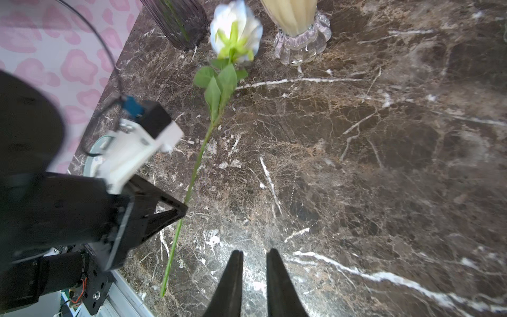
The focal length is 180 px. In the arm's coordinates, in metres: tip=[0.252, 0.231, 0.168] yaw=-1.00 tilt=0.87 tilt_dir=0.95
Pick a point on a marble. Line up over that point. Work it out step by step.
Marble: at (354, 168)
Spot straight below the gripper: (300, 239)
Error right in the image ≈ 0.074 m
Error up in the image ≈ 0.080 m
Image right, in the arm's axes = (cos(yaw), sin(yaw)) = (cos(-1.00), sin(-1.00)) = (0.540, -0.841)
Image up, in the arm's axes = (-sin(yaw), cos(yaw)) = (0.841, 0.540)
Move = error right × image right + error up × image up = 0.074 × (0.540, -0.841) + 0.080 × (0.841, 0.540) = (0.107, -0.019) m
New position = tip + move = (0.252, 0.231) + (0.107, -0.019) = (0.359, 0.212) m
Length of the move = √(0.107² + (-0.019)²) = 0.109 m
Lined up before moving (within 0.02 m)? 0.109 ≥ 0.02, so no
